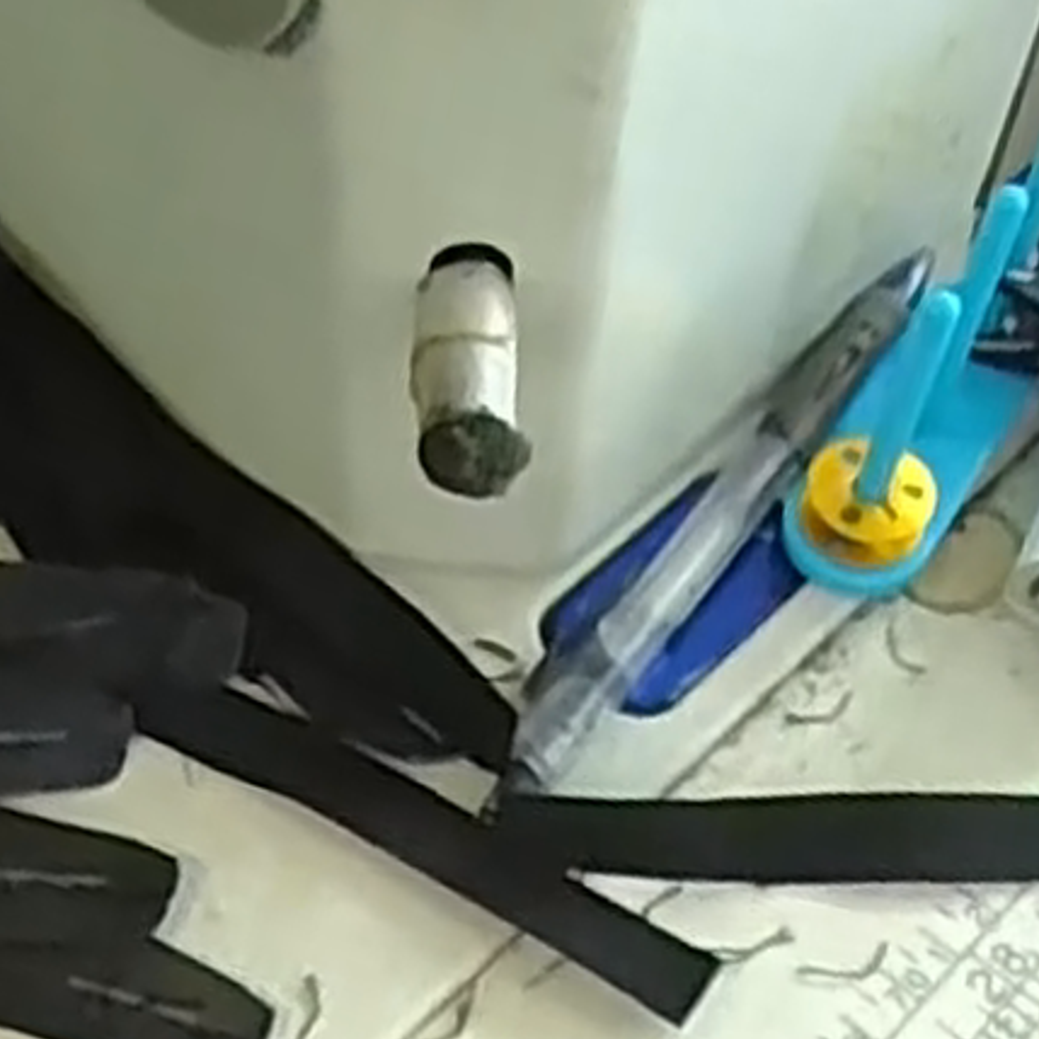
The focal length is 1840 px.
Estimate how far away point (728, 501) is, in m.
0.317
